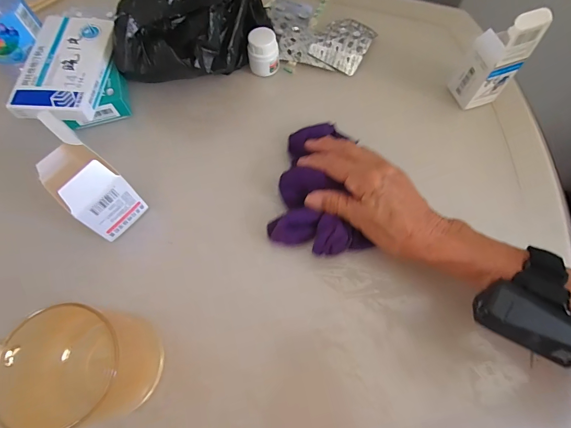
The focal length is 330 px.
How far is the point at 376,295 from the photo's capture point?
31.8 cm

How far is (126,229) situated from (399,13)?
1.483 feet

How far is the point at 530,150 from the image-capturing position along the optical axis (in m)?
0.375

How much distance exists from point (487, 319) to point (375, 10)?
425 mm

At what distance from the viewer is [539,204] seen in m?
0.352

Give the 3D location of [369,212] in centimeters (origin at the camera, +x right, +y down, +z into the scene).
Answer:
(7.3, -0.1, 29.2)

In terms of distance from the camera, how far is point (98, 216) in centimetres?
29.4

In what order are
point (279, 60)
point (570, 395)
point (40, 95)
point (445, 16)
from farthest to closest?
point (445, 16) > point (279, 60) > point (40, 95) > point (570, 395)

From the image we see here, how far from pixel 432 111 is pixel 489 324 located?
0.266 m

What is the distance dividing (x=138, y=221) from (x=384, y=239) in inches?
9.72

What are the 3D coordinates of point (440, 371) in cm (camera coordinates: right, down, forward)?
(13.6, 13.9, 29.2)

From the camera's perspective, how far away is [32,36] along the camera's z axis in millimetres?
371

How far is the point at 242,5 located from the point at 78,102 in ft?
0.671

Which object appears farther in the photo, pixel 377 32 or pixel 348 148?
pixel 377 32

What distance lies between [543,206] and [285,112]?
0.297 meters

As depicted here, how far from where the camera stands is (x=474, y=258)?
26.3 centimetres

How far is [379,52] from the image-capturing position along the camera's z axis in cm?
43.0

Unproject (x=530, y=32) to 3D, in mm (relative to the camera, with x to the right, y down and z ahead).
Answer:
(229, -170, 310)

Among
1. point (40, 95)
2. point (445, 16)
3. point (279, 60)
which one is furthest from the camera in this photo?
point (445, 16)

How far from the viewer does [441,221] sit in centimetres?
29.3

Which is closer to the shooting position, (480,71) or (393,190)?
(393,190)

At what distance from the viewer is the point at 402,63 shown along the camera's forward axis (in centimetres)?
42.9

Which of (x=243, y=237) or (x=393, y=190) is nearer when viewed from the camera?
(x=393, y=190)
